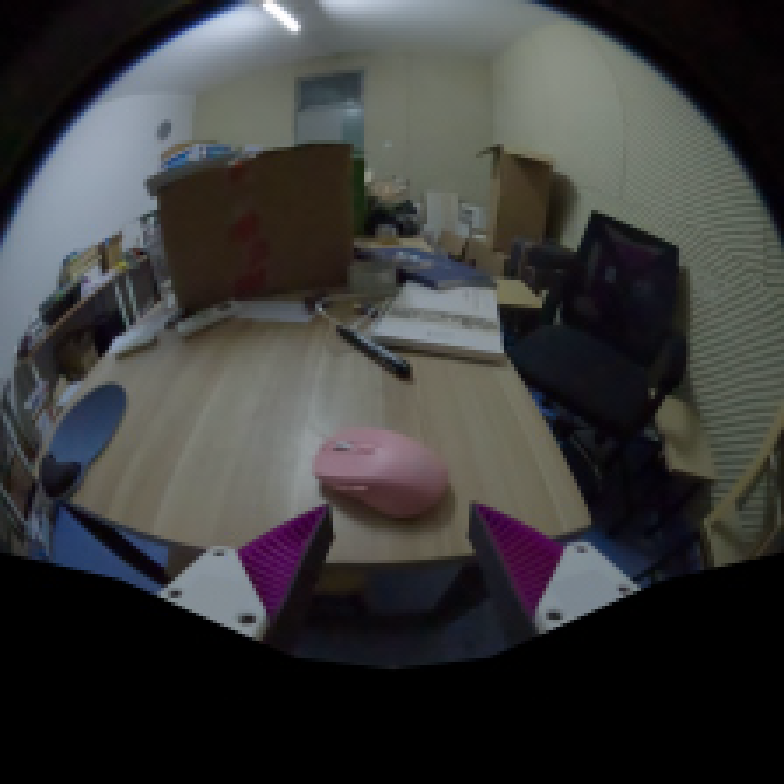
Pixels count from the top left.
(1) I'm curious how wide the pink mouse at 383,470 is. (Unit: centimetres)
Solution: Roughly 6.3 centimeters.
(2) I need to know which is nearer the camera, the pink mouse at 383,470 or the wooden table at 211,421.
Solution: The pink mouse sits closer.
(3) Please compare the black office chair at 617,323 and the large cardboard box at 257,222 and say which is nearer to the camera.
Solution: It's the large cardboard box.
